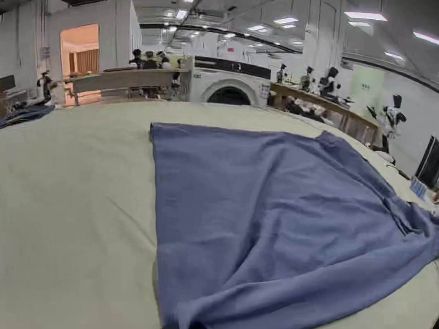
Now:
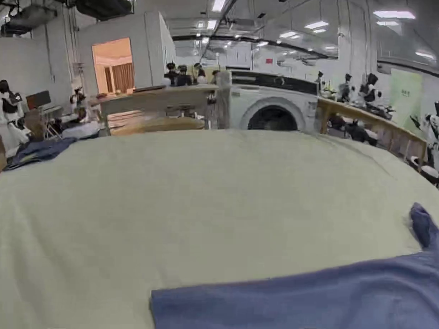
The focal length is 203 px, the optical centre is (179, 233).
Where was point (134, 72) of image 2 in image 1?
[99, 58]
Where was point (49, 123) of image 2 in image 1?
[14, 106]
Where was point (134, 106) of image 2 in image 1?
[103, 85]
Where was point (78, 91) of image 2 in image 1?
[45, 74]
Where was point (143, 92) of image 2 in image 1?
[113, 72]
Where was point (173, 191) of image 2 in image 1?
[142, 121]
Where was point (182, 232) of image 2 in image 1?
[148, 131]
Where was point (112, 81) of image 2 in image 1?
[76, 67]
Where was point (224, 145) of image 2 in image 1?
[177, 106]
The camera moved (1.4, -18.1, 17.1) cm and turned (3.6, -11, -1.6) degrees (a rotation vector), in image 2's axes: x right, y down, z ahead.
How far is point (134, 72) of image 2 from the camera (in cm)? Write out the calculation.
Match in image 1: (99, 58)
Lens distortion: too large to triangulate
Estimated depth ≈ 436.7 cm
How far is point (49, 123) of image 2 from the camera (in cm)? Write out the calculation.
Match in image 1: (14, 106)
Lens distortion: too large to triangulate
Estimated depth ≈ 296.9 cm
